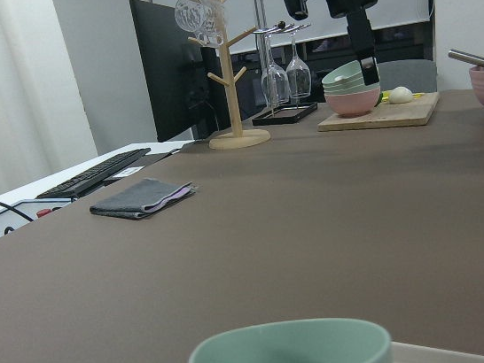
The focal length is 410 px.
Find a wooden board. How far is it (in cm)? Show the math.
Pixel: (415, 112)
Endpoints: (326, 130), (435, 106)
Size in the image = sqrt((435 - 326)^2 + (130 - 106)^2) = 112 px
True size: about 25.5 cm
Distance from the camera = focal length * true size / size in the image = 410 * 25.5 / 112 = 93.3 cm
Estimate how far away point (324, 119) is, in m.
1.108
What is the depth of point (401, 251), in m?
0.396
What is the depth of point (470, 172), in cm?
56.5
